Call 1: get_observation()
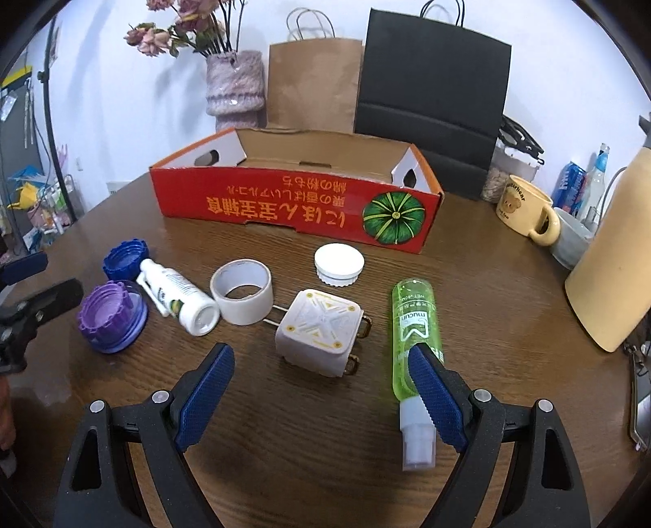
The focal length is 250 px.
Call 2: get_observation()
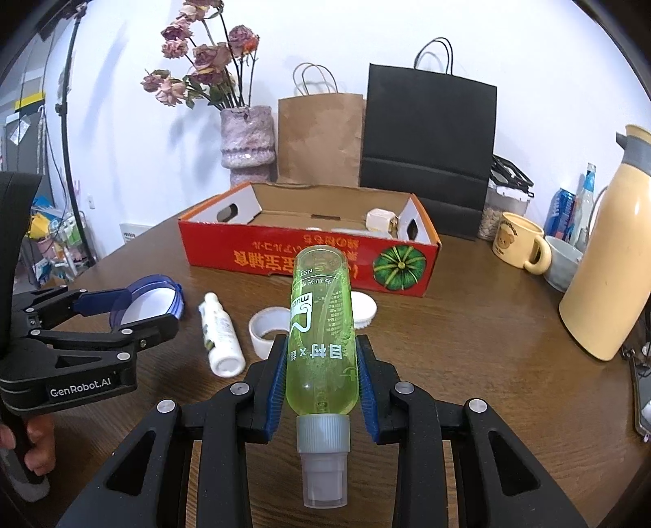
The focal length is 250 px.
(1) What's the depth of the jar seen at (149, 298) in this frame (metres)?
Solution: 0.173 metres.
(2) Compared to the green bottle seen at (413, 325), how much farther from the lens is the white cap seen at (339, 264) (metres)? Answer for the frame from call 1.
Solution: 0.059 metres.
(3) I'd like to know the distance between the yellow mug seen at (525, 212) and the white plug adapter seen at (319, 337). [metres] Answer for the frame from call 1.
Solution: 0.387 metres.
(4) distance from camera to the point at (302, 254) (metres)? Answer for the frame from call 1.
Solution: 0.231 metres.
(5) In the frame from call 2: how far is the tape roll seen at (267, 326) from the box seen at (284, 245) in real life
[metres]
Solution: 0.097 metres.
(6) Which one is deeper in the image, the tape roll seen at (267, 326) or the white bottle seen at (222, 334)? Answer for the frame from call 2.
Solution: The tape roll.
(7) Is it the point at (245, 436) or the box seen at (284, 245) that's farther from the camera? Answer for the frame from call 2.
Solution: The box seen at (284, 245).
